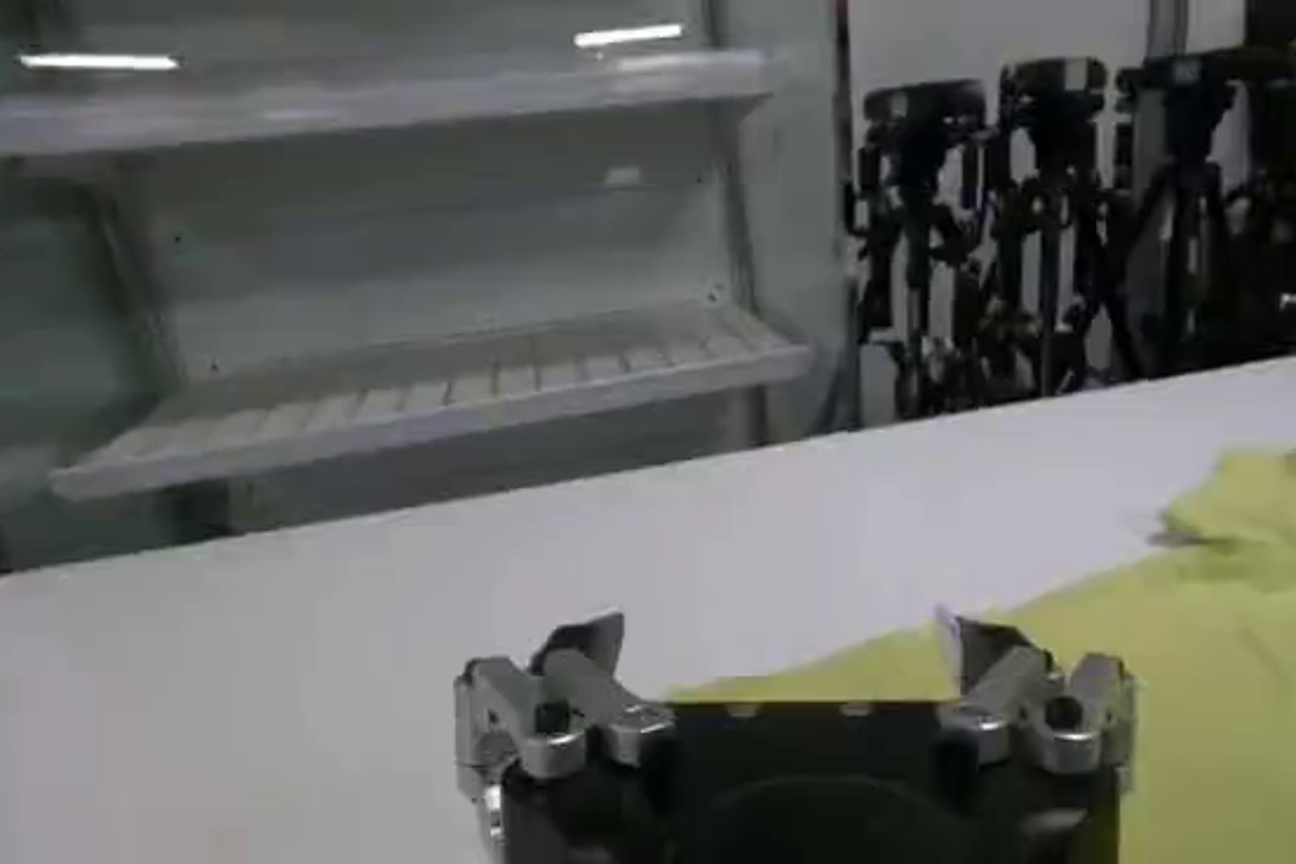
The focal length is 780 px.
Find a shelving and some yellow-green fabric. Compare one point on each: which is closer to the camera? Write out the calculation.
Shelving: at (409, 395), depth ~ 99.9 cm
Yellow-green fabric: at (1294, 630), depth ~ 32.2 cm
Compare the depths: 32.2 < 99.9
Closer: yellow-green fabric
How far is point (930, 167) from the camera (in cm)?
114.5
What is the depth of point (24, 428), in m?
0.849
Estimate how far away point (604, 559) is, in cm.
43.5
